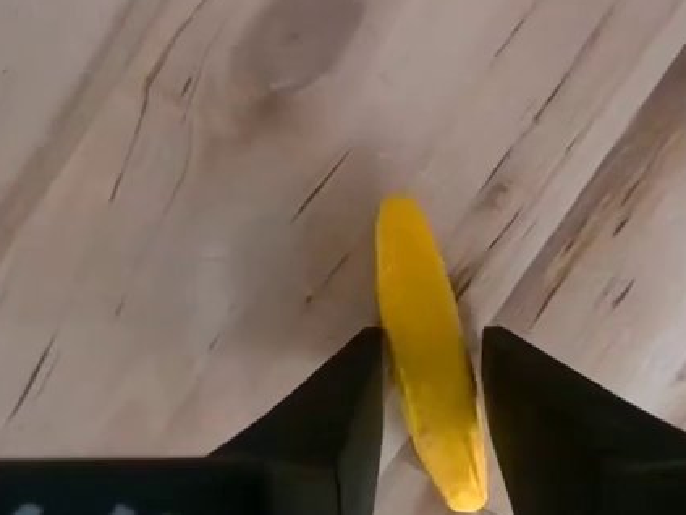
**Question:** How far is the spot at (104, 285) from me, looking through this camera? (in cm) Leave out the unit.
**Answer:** 10.9

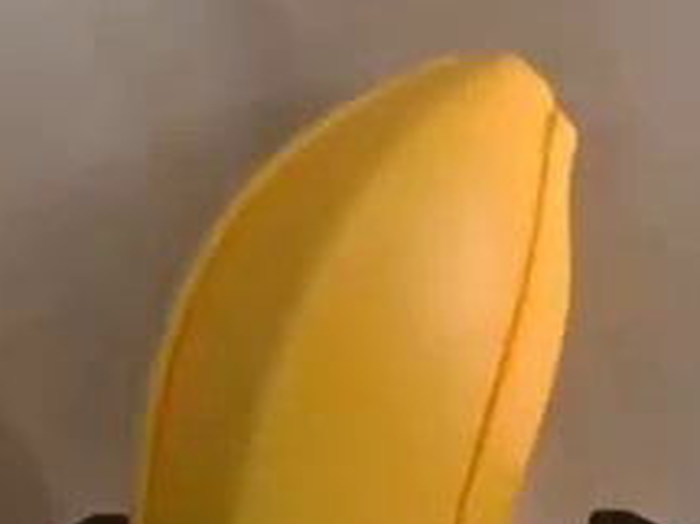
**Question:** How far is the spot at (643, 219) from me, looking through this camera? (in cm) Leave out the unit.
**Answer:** 11.3

